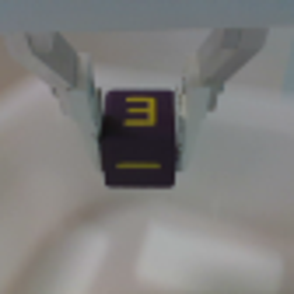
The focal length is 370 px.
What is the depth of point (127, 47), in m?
0.306
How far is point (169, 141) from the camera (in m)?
0.168
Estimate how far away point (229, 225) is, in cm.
24.8
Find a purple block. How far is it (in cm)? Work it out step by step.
Pixel: (141, 141)
Edges: (103, 140), (173, 140)
Size in the image = 173 - 103 = 70 px
Real size ~ 3.2 cm
Distance = focal length * real size / size in the image = 370 * 3.2 / 70 = 16.9 cm
